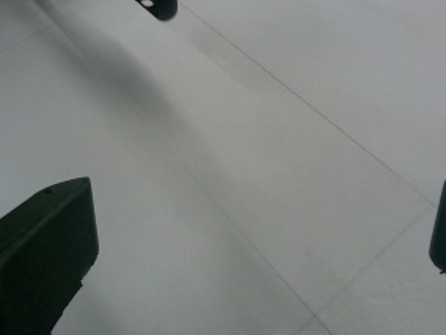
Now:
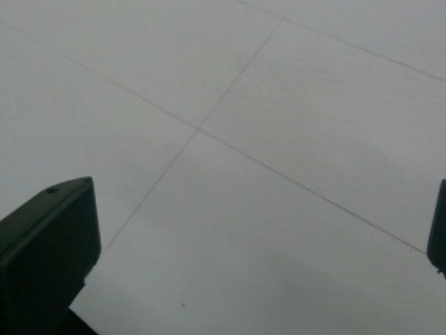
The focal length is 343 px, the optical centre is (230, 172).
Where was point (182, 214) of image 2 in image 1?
out of view
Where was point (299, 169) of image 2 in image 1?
out of view
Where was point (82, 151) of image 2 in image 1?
[182, 291]
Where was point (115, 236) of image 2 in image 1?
out of view
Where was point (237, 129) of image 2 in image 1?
[356, 326]
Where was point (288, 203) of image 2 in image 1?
out of view
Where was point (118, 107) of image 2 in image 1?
[229, 250]
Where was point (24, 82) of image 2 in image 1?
[139, 185]
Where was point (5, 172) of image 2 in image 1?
[99, 286]
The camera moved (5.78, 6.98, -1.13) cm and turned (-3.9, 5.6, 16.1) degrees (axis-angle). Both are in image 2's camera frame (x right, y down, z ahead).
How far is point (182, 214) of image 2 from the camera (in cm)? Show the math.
In image 1: out of view, so can't triangulate
Estimated depth ≈ 17.3 cm
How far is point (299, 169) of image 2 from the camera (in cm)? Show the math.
In image 1: out of view, so can't triangulate
Estimated depth ≈ 17.5 cm
